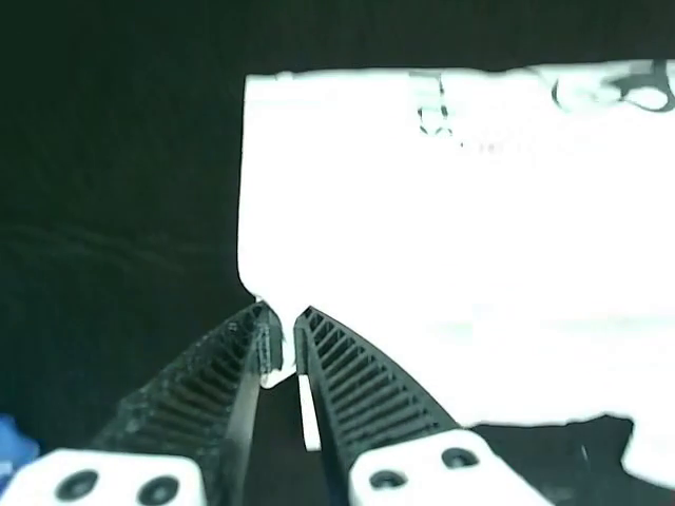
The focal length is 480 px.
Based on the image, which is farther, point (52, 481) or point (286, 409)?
point (286, 409)

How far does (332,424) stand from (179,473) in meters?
0.029

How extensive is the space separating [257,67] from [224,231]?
0.068 m

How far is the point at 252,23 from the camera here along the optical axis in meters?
0.185

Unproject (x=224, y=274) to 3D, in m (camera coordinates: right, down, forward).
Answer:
(-0.045, 0.013, 0.211)

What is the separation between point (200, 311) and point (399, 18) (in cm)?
14.8

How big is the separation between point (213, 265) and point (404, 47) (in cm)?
11.9

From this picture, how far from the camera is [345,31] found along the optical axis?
185 mm

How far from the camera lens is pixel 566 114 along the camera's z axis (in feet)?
0.596

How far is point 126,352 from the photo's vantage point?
223mm

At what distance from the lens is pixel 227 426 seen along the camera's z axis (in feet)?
0.287

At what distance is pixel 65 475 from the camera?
0.234 feet

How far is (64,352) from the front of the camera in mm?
227

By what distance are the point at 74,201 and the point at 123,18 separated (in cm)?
7.7

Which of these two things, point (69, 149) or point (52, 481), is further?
point (69, 149)

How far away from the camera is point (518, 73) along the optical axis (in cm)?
18.5

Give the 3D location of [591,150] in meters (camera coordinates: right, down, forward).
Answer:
(0.100, -0.036, 0.183)

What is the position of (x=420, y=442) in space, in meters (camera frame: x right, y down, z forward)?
(0.016, 0.033, 0.082)

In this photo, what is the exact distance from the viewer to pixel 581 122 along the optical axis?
0.596 ft

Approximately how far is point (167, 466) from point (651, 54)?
0.704ft

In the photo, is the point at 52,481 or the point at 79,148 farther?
the point at 79,148
